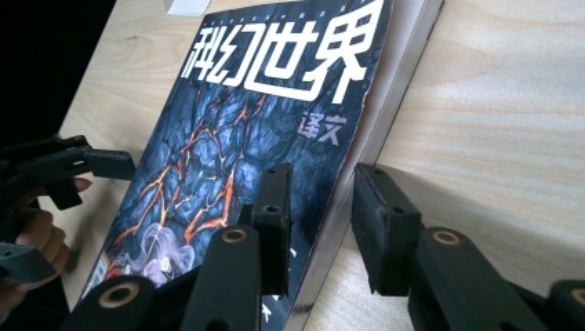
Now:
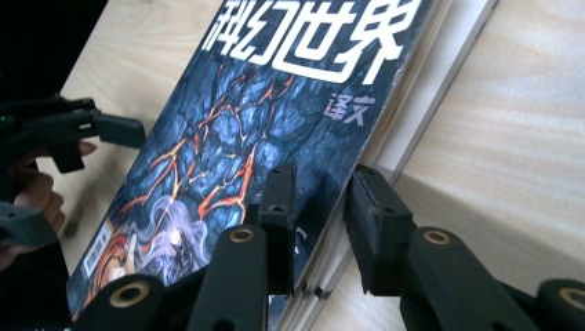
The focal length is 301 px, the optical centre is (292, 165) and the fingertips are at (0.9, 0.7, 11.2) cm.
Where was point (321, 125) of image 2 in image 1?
[297, 143]
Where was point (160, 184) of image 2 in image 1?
[149, 212]
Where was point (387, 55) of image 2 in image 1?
[352, 75]
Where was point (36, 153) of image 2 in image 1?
[34, 193]
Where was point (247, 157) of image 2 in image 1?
[227, 178]
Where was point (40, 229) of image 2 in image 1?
[36, 265]
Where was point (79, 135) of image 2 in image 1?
[73, 172]
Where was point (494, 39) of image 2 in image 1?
[443, 44]
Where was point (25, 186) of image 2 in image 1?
[26, 226]
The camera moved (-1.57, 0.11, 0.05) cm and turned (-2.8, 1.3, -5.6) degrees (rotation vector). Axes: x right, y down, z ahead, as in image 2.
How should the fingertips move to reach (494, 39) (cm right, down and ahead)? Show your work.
Same point in image 1: (443, 44)
Lens distortion: small
Without the rotation = (443, 44) rotated by (2.8, -1.3, 5.6) degrees = (449, 43)
Disparity in x = 449 - 494 = -45 px
Pixels from centre = 449 - 292 = 157 px
Depth = (focal length * move right - pixels from centre * move ahead) / disparity = (301 * (-1.57) - 157 * 0.05) / (-45) = (-472.57 - 7.85) / (-45) = -480.42 / (-45) = 10.7 cm
Right of the camera = (x - centre x) * depth / focal length = (494 - 292) * 10.7 / 301 = 7.2 cm
Down from the camera = (y - centre y) * depth / focal length = (39 - 165) * 10.7 / 301 = -4.5 cm
Offset = (right, down, depth) - fingertips = (7.2, -4.5, 10.7) - (0.9, 0.7, 11.2) = (6.3, -5.2, -0.5) cm
Between the fingers? no
